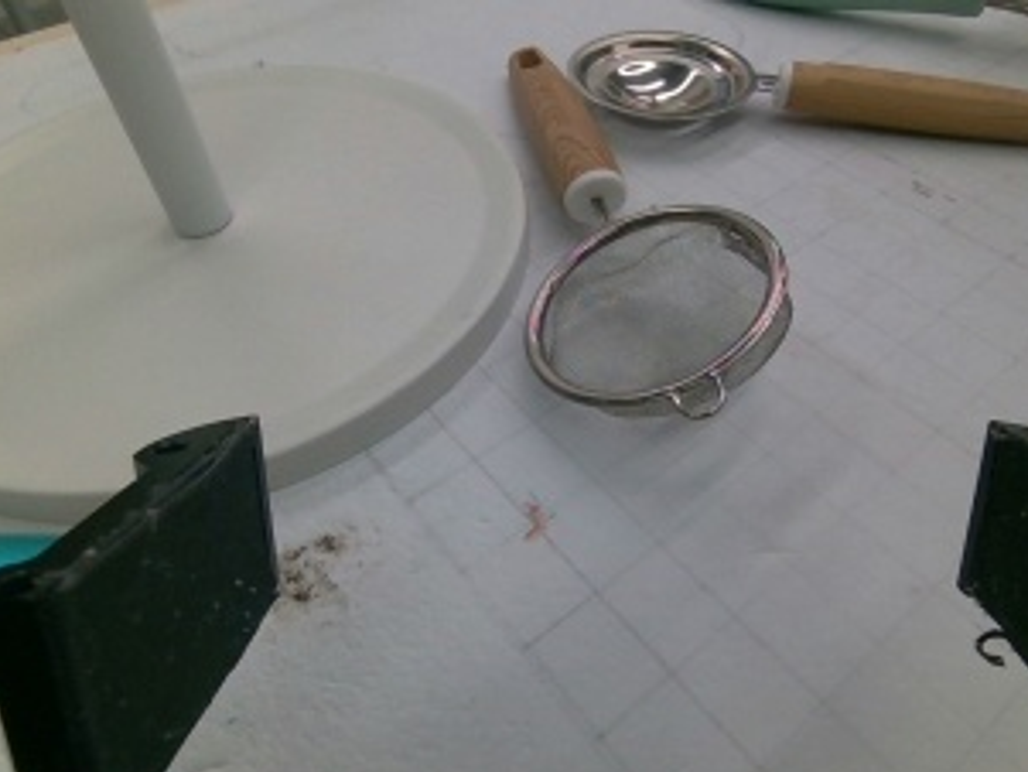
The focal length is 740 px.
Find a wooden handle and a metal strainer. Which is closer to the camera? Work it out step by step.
Wooden handle: at (876, 97), depth ≈ 27.2 cm
Metal strainer: at (660, 312), depth ≈ 22.2 cm
Comparison: 22.2 < 27.2
Closer to the camera: metal strainer
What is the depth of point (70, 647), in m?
0.057
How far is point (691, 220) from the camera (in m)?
0.208
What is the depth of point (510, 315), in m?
0.223
